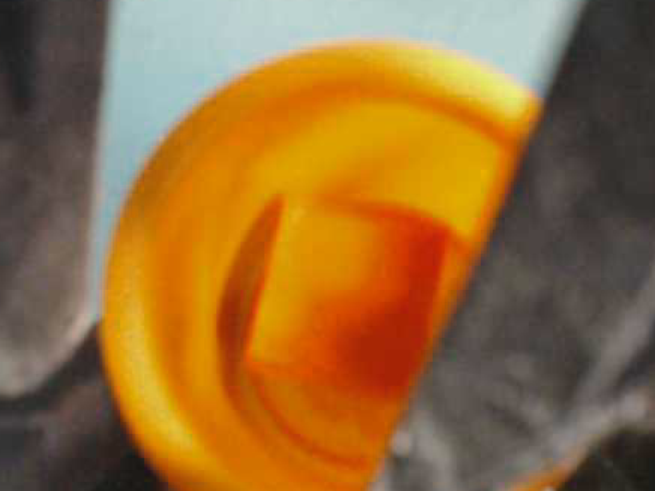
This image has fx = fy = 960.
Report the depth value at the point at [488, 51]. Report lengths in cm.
I'd estimate 24.4 cm.
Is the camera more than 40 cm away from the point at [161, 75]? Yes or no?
No
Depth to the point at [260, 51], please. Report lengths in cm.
Depth: 24.1 cm.
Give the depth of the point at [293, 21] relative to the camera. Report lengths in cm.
Around 24.3 cm.
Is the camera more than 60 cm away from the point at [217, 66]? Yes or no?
No
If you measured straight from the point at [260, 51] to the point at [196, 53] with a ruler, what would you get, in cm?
Close to 1.6 cm.
